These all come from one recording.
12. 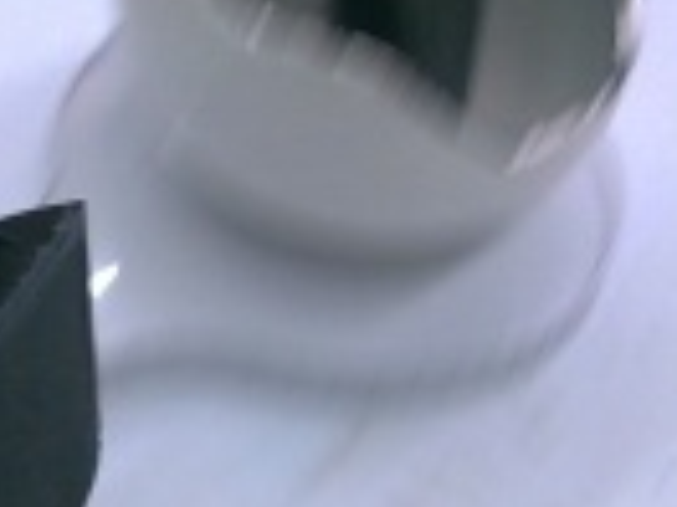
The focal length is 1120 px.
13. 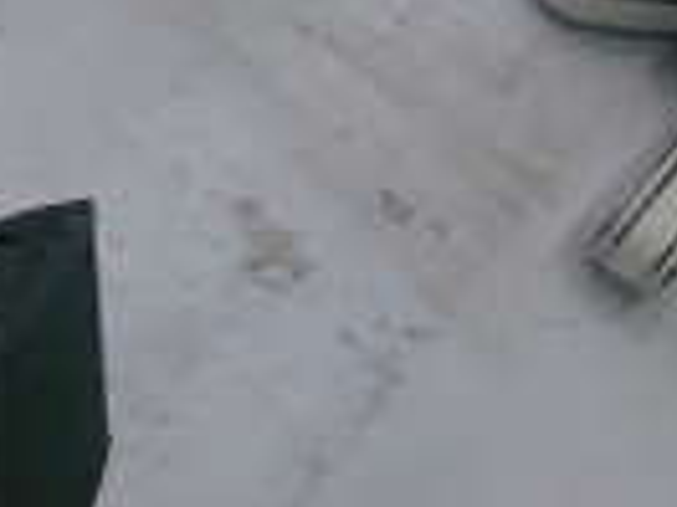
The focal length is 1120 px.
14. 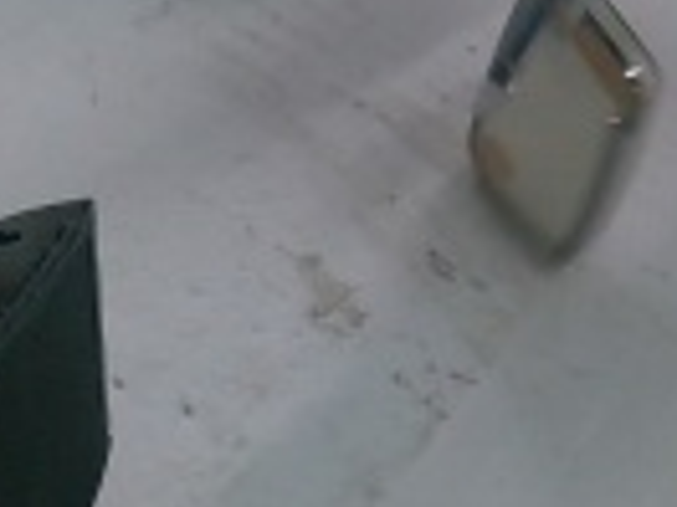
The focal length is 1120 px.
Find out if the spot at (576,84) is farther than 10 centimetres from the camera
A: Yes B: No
A
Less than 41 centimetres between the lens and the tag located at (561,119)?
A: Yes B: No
A
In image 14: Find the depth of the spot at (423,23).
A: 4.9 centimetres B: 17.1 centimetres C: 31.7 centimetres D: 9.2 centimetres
C
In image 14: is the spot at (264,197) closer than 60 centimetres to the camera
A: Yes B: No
A
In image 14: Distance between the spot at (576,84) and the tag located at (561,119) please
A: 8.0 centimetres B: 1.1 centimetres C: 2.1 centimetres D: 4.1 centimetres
B
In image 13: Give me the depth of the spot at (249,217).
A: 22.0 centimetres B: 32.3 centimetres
A
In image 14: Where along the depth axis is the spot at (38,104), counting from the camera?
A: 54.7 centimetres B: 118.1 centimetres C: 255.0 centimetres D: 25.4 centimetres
D
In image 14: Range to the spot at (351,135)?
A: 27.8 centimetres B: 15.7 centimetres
A
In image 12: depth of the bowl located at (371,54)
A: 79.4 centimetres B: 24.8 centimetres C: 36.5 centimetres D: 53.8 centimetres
B
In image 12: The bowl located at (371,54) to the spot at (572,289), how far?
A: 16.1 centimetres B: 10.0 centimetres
B
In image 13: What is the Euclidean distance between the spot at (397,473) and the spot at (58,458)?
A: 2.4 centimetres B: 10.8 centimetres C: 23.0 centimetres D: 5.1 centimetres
B
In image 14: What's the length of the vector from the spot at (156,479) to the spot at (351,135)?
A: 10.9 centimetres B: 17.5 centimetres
A
